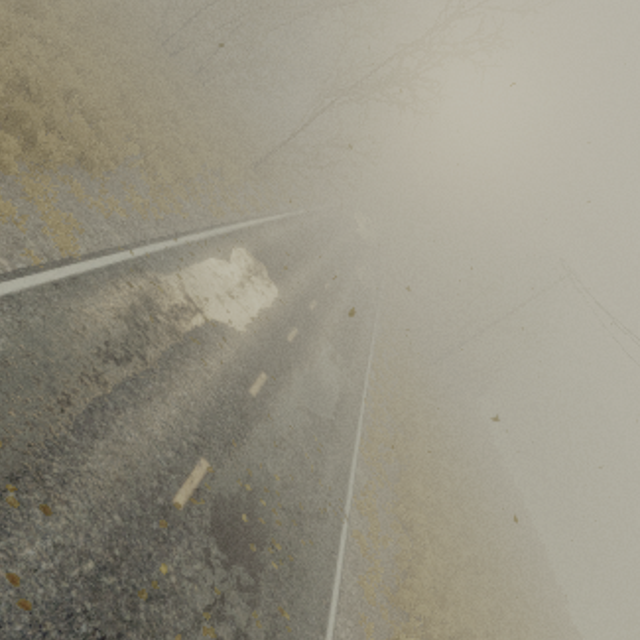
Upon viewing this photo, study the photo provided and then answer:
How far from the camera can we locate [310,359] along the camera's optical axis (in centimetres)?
1933

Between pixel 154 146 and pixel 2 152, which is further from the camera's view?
pixel 154 146

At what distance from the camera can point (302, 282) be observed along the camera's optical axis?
24938 millimetres

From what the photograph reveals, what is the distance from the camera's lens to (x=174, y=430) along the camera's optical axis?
10188 mm

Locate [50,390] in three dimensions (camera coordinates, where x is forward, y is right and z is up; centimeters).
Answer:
(844, -335, -97)

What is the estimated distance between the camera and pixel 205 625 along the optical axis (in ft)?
25.4

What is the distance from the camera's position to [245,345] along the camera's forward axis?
1531cm

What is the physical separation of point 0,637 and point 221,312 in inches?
405

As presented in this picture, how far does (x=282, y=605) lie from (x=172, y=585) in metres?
2.48

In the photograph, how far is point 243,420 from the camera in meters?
12.5

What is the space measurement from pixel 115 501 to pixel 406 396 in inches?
884

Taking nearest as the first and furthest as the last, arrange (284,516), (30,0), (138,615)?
1. (138,615)
2. (284,516)
3. (30,0)

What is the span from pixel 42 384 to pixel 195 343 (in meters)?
4.76

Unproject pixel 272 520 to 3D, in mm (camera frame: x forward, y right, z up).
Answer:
(10966, -813, -3592)

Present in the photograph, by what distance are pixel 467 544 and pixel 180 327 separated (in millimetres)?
15713

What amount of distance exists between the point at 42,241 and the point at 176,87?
54.8 ft

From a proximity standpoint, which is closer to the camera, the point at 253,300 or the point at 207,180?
the point at 253,300

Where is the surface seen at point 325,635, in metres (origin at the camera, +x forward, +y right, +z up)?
(10.14, 0.10, -5.38)

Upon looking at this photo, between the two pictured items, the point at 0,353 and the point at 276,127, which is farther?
the point at 276,127

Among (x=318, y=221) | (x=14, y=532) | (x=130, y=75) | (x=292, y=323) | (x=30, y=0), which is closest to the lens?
(x=14, y=532)

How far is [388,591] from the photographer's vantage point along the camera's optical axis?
13.9 meters
